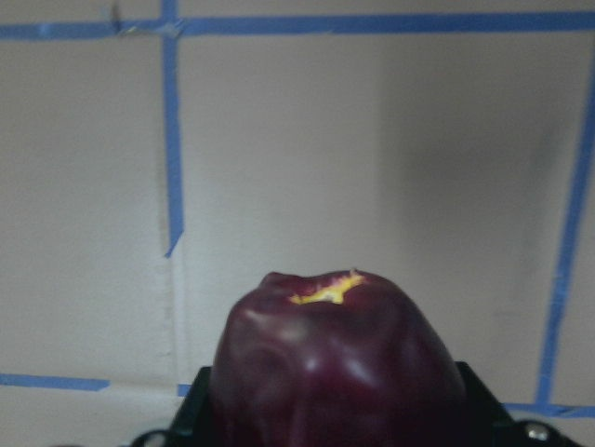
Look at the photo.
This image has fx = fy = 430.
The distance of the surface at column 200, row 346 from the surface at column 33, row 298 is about 123 mm.
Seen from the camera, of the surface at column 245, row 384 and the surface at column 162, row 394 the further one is the surface at column 162, row 394.
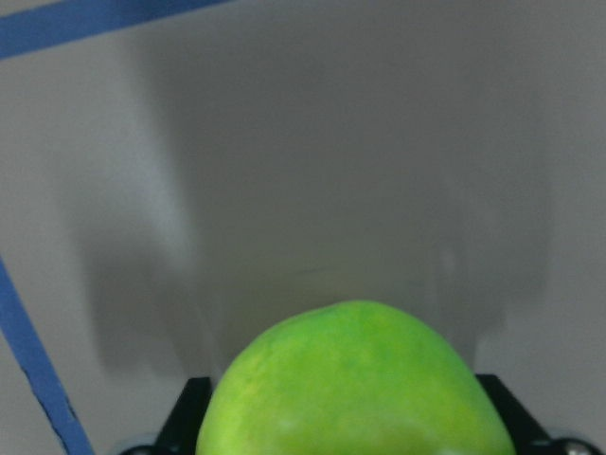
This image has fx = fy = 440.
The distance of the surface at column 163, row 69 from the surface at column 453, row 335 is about 132 mm.
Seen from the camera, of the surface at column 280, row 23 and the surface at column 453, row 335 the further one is the surface at column 453, row 335.
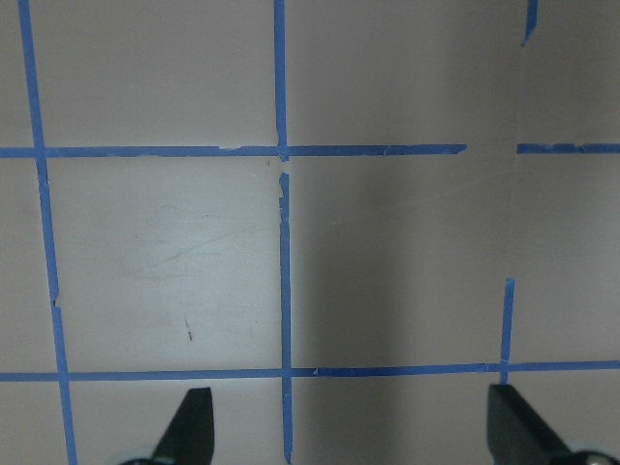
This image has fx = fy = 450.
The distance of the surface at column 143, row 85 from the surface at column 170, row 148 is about 64 mm.
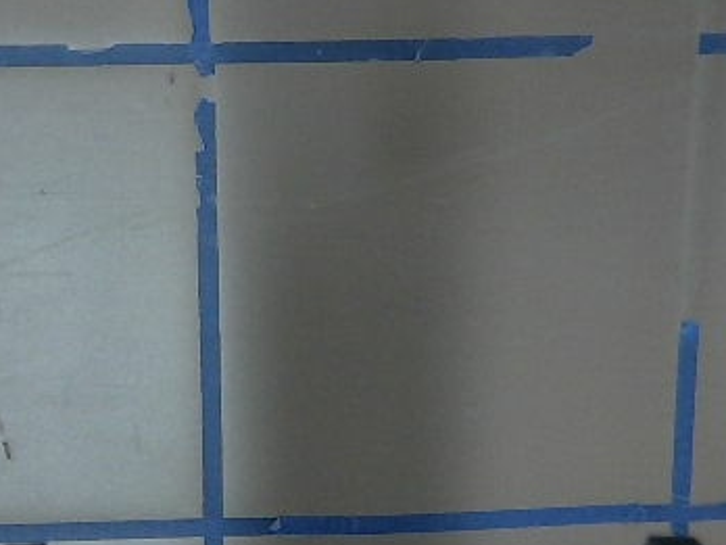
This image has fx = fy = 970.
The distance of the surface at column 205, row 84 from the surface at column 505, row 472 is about 247 mm.
